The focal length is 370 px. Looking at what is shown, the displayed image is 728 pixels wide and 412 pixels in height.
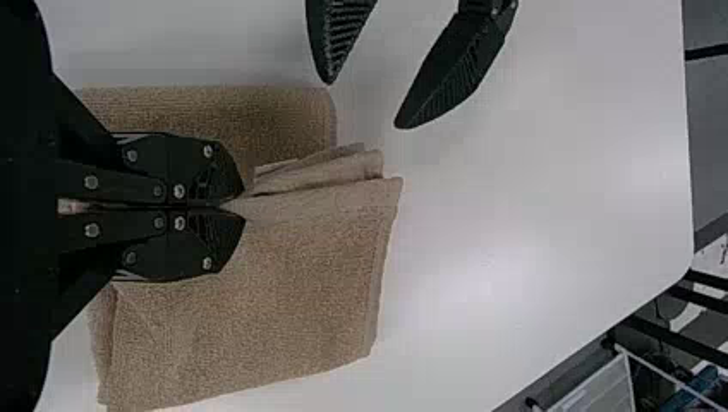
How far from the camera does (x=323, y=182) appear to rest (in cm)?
23.6

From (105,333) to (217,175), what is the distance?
134 millimetres

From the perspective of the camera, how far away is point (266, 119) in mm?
266

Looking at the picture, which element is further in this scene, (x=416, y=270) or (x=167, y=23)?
(x=416, y=270)

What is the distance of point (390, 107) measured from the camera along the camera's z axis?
1.019 ft

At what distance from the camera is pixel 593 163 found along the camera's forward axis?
41.3 cm

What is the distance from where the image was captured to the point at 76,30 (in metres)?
0.23

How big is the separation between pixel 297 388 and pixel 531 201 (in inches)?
11.36

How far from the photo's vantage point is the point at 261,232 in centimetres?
23.5

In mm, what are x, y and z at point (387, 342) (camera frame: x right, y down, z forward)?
(16, 128, 345)

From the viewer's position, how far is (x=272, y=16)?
0.869 feet

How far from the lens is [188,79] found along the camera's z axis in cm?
25.1

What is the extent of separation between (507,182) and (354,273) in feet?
0.62

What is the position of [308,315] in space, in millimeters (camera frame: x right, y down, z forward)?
(-45, 80, 271)

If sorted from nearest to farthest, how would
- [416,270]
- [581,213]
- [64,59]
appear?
[64,59] < [416,270] < [581,213]

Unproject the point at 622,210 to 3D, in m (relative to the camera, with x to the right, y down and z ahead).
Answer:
(0.304, 0.007, 0.445)

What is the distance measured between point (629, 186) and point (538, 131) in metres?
0.17

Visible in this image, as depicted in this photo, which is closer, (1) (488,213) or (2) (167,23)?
(2) (167,23)

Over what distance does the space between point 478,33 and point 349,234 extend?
0.15m

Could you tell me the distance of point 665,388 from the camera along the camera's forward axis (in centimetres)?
205.7

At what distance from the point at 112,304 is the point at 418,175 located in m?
0.24

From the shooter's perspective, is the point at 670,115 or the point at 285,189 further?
the point at 670,115

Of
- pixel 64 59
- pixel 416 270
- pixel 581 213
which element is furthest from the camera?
pixel 581 213
